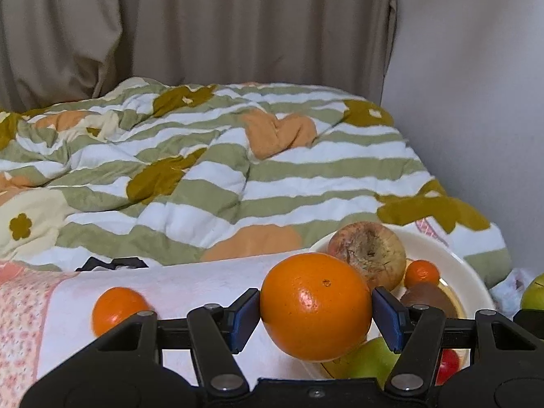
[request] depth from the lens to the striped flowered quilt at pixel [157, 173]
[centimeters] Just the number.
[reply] 61.5
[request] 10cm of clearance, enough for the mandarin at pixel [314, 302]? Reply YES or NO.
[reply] YES.
